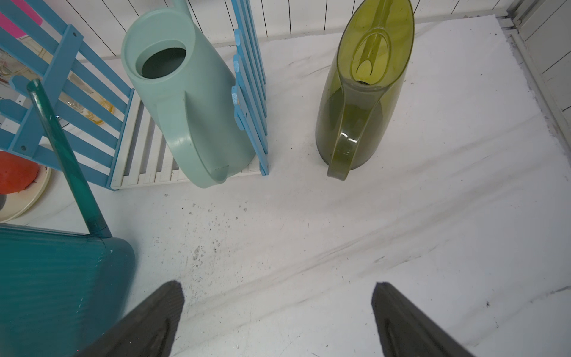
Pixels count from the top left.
According to the camera on the gripper, do we move up or down to point at the smooth mint watering can?
1) up
2) down
1
Checking alignment with the smooth mint watering can: does the arm go left or right?
1) left
2) right
1
Would moving the gripper 0.072 metres in its pointing direction leave it still before the smooth mint watering can?
1) Yes
2) No
1
